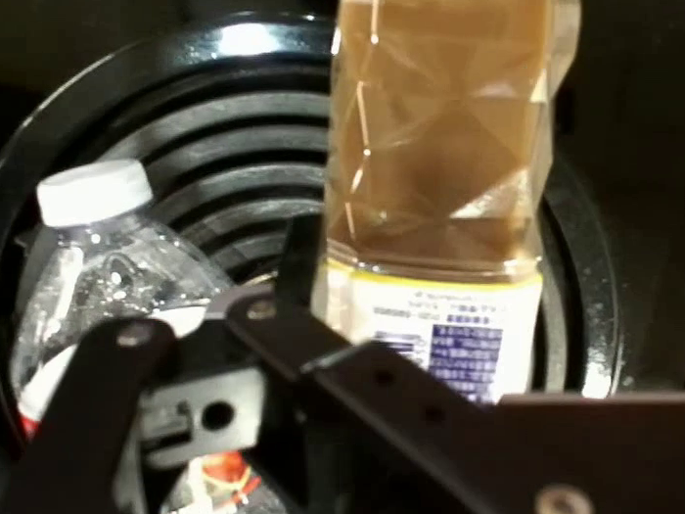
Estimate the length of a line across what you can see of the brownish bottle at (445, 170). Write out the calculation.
True span ≈ 5.9 cm
Edge pixels: (330, 154), (542, 185)
Span in pixels = √((542 - 330)² + (185 - 154)²) = 214 px
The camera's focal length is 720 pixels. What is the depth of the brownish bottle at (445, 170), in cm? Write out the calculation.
Depth = focal length × true span / span in pixels = 720 × 5.9 / 214 = 19.9 cm
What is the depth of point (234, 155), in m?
0.241
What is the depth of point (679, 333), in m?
0.273
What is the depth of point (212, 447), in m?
0.115
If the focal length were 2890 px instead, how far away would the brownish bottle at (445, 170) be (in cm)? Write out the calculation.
Depth = focal length × true span / span in pixels = 2890 × 5.9 / 214 = 79.7 cm
